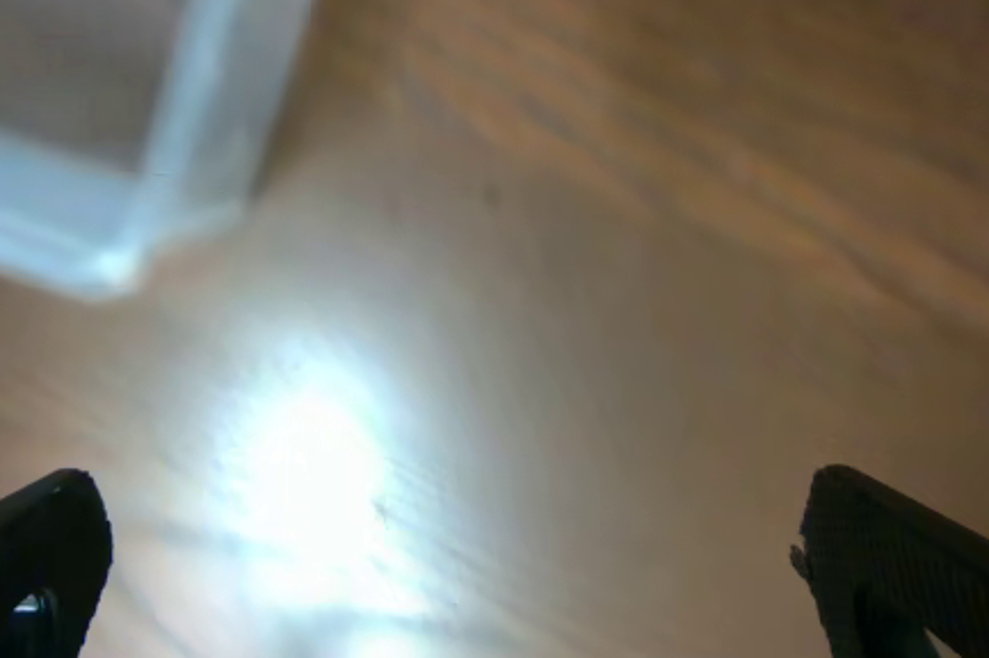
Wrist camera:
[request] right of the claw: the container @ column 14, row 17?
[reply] nope
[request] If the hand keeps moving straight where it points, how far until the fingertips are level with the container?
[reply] The fingertips would draw even with the container after a forward move of 0.235 m.
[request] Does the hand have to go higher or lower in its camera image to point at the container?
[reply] In the camera picture, the jaws need to travel toward the container by going up.
